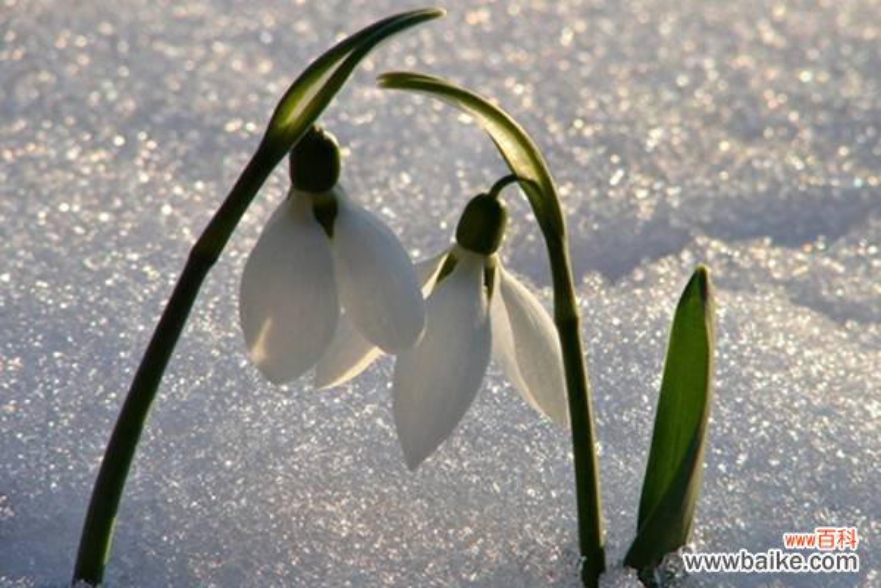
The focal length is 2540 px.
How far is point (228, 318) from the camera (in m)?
0.375
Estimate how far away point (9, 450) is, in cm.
33.3
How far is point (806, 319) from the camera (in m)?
0.391
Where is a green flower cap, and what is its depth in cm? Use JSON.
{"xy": [314, 162], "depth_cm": 27.3}
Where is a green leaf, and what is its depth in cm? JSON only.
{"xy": [677, 431], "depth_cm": 29.5}
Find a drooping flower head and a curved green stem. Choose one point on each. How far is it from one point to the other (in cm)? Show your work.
Drooping flower head: pixel (463, 338), depth: about 27.8 cm
Curved green stem: pixel (200, 265), depth: about 27.9 cm
Offset across the image: about 3.0 cm
Depth offset = 27.9 - 27.8 = 0.1 cm
Distance = sqrt(offset across the image^2 + depth offset^2) = sqrt(3.0^2 + 0.1^2) = 3.0 cm
